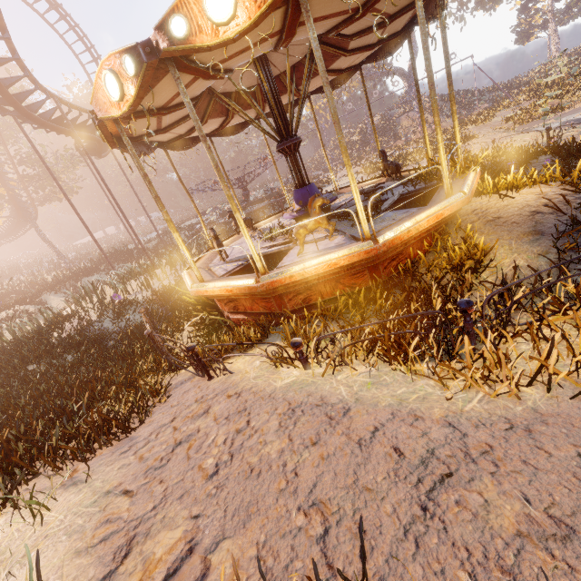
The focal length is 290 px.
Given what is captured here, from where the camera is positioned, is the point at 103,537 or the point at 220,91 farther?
the point at 220,91

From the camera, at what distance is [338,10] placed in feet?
14.9

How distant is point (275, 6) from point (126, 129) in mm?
4237

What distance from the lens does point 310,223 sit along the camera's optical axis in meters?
5.41

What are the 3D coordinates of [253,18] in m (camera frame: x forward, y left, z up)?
(3.48, 0.44, 3.26)

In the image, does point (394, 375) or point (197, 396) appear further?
point (197, 396)

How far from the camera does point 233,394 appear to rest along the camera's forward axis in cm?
381

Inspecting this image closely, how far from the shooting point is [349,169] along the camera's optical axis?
4.38 metres

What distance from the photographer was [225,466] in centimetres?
258

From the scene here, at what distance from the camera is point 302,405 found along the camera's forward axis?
3008mm

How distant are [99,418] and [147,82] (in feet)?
15.0

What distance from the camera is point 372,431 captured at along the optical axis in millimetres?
2381

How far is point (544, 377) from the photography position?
2621 mm

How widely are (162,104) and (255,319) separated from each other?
14.7ft

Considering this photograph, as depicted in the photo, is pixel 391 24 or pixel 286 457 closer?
pixel 286 457

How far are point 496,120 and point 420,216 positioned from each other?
85.3ft

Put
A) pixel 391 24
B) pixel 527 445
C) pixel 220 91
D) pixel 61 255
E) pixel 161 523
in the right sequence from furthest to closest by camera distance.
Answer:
1. pixel 61 255
2. pixel 220 91
3. pixel 391 24
4. pixel 161 523
5. pixel 527 445

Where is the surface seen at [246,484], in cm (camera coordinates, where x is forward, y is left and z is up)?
(231, 35, -154)

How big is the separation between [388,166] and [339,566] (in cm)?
934

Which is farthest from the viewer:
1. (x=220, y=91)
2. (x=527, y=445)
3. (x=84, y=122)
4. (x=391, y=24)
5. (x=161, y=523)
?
(x=84, y=122)

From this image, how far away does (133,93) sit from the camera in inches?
166

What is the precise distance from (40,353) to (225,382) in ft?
24.5

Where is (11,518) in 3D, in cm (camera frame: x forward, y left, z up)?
(270, 259, -212)
